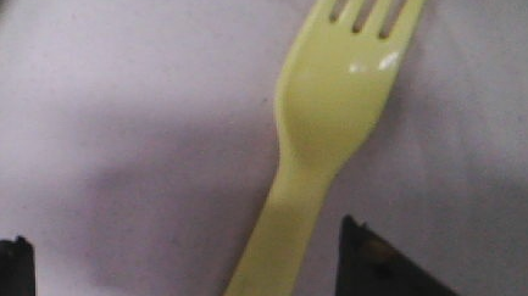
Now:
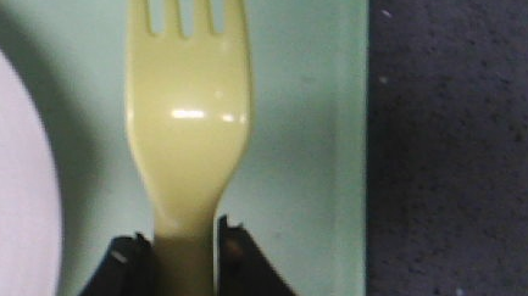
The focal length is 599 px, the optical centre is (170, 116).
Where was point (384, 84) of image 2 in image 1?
out of view
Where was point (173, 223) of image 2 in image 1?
moved
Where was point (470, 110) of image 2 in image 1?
out of view
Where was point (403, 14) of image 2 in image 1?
out of view
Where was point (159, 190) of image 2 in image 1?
moved
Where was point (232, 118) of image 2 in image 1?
moved
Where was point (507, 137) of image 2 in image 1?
out of view
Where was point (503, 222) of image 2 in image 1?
out of view
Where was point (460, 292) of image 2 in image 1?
out of view
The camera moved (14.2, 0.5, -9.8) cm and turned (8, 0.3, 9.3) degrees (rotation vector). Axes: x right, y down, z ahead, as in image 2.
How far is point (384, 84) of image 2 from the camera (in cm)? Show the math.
Match in image 1: out of view, so can't triangulate
Estimated depth ~ 24.4 cm
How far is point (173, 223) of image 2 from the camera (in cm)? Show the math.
Match in image 1: it moved, so can't triangulate
Estimated depth ~ 11.1 cm
